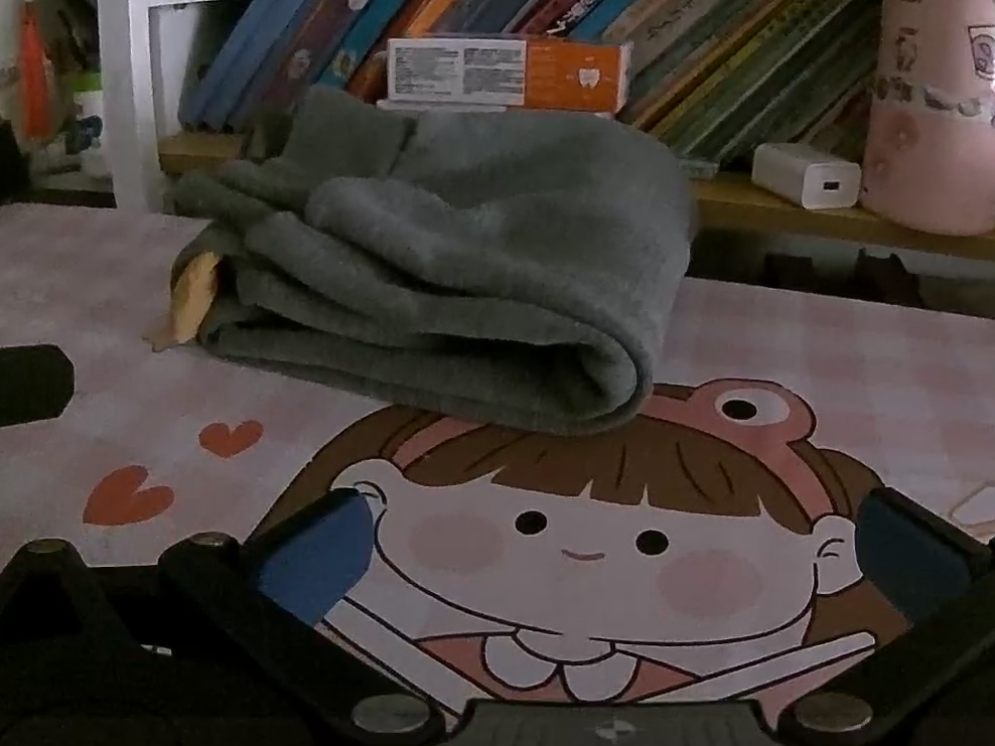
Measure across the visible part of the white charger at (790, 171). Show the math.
True span ~ 6.5 cm
Edges: (752, 158), (858, 196)
Span in pixels = sqrt((858 - 752)**2 + (196 - 158)**2) = 113 px
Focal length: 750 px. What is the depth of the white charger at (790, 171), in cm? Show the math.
Distance from the camera = focal length * true span / span in pixels = 750 * 6.5 / 113 = 43.1 cm
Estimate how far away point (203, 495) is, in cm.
21.3
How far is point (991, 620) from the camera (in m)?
0.067
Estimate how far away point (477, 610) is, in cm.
18.5
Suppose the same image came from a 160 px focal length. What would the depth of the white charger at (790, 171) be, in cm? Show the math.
Distance from the camera = focal length * true span / span in pixels = 160 * 6.5 / 113 = 9.2 cm
